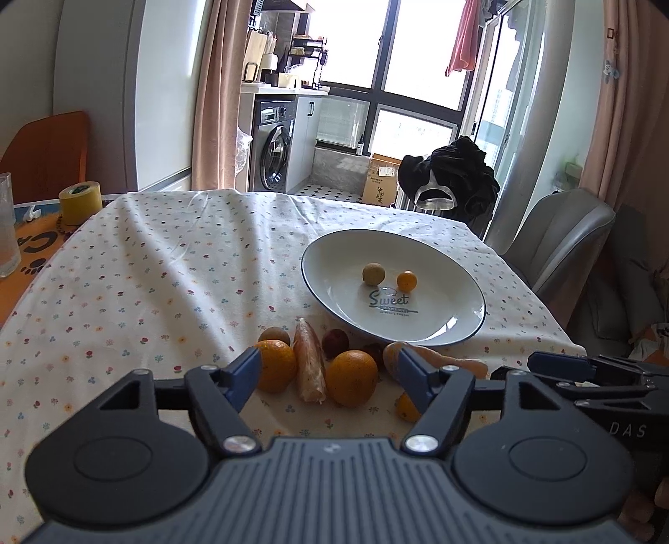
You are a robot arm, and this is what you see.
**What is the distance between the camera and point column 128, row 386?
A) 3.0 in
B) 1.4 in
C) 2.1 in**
A)

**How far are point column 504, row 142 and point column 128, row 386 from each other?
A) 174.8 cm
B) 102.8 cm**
A)

